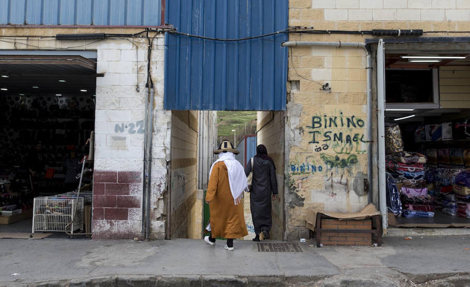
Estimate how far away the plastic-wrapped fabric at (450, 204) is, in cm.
847.7
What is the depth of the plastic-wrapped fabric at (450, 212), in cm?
839.8
